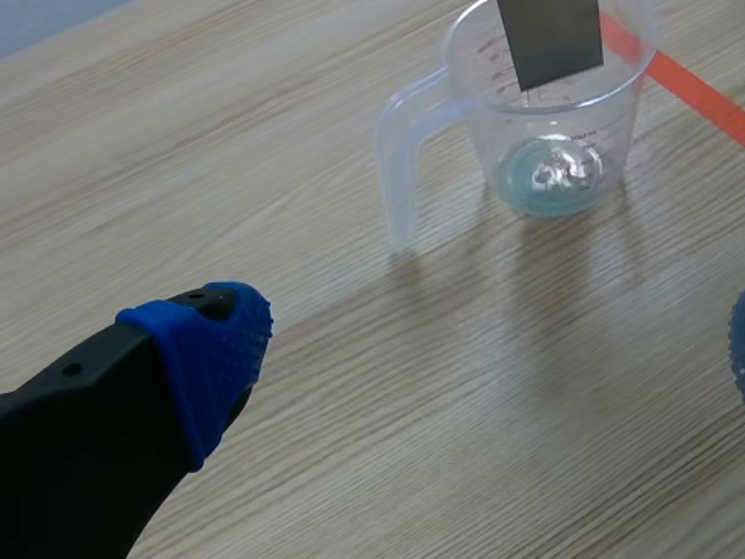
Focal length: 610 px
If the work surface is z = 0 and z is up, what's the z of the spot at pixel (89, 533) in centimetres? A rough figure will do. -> ~18 cm
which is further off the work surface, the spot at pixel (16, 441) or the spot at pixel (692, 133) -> the spot at pixel (16, 441)
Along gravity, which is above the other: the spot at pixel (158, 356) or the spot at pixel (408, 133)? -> the spot at pixel (158, 356)
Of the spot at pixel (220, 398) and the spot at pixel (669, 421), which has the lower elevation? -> the spot at pixel (669, 421)
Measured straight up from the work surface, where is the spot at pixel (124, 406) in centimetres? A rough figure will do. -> ~19 cm
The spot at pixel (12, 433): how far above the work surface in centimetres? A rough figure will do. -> ~20 cm
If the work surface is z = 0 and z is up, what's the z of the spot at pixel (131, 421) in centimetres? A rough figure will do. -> ~18 cm
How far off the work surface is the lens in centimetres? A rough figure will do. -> ~25 cm
